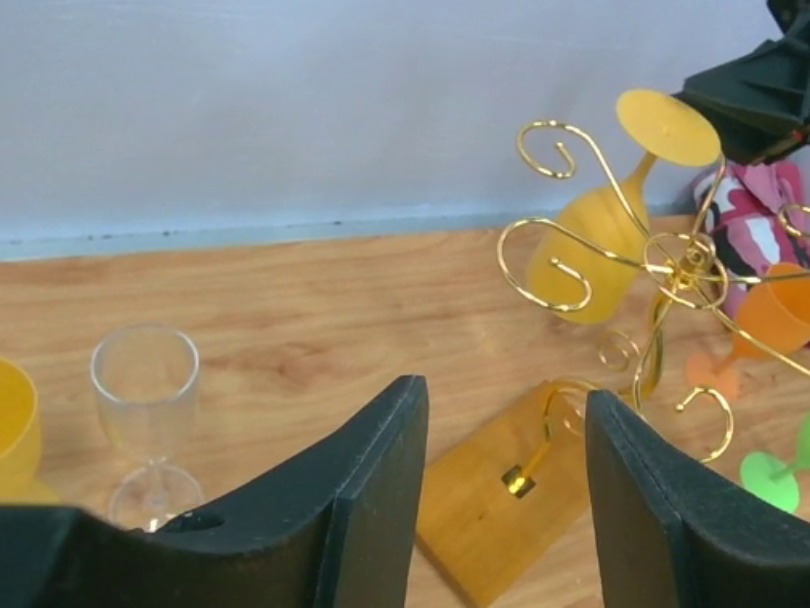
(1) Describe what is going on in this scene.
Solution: A gold wire stand with curled arms rises from a wooden base on a wood-grain table, with a yellow goblet hanging upside down from it. Other goblets in clear, yellow, orange and green are around the table, and a pink patterned item is at the back right. Dark gripper fingers are in the foreground, and another dark gripper is near the hanging goblet.
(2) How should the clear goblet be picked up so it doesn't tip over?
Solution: Grip it gently around the bowl or stem and lift it straight up.
(3) What's the distance between the gripper's fingertips and the rack near (x=679, y=265) in mm?
Solution: 281 millimeters
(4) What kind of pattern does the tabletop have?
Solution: Light brown wood grain
